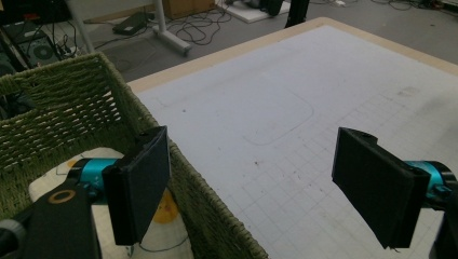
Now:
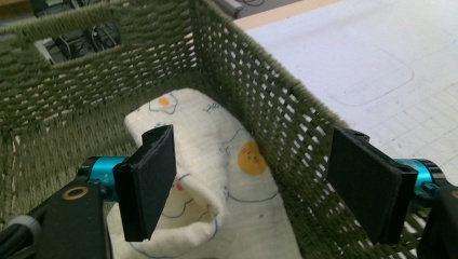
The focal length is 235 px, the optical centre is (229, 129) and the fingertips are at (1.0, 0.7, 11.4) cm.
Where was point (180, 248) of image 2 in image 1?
out of view
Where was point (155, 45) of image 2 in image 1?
[72, 106]
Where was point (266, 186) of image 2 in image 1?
[176, 232]
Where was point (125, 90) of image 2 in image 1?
[45, 149]
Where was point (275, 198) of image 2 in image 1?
[184, 243]
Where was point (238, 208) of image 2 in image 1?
out of view
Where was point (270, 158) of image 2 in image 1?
[181, 204]
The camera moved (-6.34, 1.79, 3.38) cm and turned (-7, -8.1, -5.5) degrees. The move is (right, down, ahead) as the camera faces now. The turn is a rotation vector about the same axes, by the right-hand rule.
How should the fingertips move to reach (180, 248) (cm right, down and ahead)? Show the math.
In image 1: out of view, so can't triangulate
Depth by eye ≈ 15.0 cm
Right of the camera = (x - centre x) × depth / focal length = (180 - 229) × 15.0 / 235 = -3.1 cm
Down from the camera = (y - centre y) × depth / focal length = (248 - 129) × 15.0 / 235 = 7.6 cm
From the fingertips = (right, down, depth) - fingertips = (-3.1, 7.6, 15.0) - (1.0, 0.7, 11.4) = (-4.1, 6.9, 3.6) cm
Between the fingers? no
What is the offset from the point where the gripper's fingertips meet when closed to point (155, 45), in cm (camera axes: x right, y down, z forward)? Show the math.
In image 1: (72, 106)
Lens distortion: small
With the camera's turn undone = (72, 106) rotated by (7, 8.1, 5.5) degrees = (117, 67)
Parallax in x = 117 - 155 = -38 px
Pixels from centre = 117 - 229 = -112 px
Depth = (focal length × move right - pixels from centre × move ahead) / parallax = (235 × (-6.34) - (-112) × 3.38) / (-38) = (-1489.9 - (-378.56)) / (-38) = -1111.34 / (-38) = 29.2 cm
Right of the camera = (x - centre x) × depth / focal length = (155 - 229) × 29.2 / 235 = -9.2 cm
Down from the camera = (y - centre y) × depth / focal length = (45 - 129) × 29.2 / 235 = -10.4 cm
From the fingertips = (right, down, depth) - fingertips = (-9.2, -10.4, 29.2) - (1.0, 0.7, 11.4) = (-10.2, -11.1, 17.8) cm
Between the fingers? no
